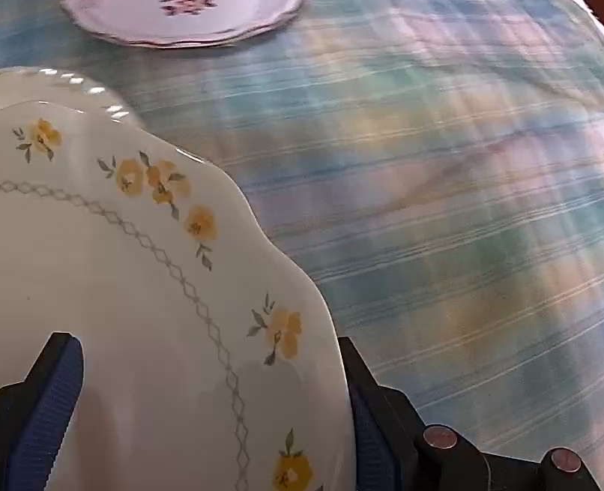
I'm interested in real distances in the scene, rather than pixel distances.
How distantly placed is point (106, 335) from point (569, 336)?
0.764ft

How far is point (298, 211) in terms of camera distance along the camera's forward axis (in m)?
0.23

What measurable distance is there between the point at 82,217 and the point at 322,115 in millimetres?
174

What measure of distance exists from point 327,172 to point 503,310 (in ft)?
0.39

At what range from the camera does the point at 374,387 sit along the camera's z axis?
97 millimetres

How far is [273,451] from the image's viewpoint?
0.317 ft

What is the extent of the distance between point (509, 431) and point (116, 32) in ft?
1.01

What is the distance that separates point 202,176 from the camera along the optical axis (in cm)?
11.6

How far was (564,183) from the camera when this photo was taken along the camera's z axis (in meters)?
0.27

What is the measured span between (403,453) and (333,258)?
0.490 feet

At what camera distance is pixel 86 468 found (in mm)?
101

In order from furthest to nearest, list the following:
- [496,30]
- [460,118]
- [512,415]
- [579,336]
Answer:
1. [496,30]
2. [460,118]
3. [579,336]
4. [512,415]

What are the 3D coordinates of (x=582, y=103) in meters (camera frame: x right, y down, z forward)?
(0.232, -0.106, 0.308)

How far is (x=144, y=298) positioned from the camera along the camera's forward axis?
11.9cm

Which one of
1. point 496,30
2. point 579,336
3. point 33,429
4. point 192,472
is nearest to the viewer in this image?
point 33,429

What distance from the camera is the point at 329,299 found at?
0.705ft

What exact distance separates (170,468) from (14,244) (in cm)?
8.2

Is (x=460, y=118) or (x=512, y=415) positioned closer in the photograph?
(x=512, y=415)

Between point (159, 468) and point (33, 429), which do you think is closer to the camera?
point (33, 429)

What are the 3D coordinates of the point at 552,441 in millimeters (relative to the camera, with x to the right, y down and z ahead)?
(135, 99, 198)

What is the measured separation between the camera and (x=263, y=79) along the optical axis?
10.75 inches

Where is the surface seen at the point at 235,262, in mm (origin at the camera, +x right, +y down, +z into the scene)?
(-16, 4, 111)

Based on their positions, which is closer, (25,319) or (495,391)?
(25,319)
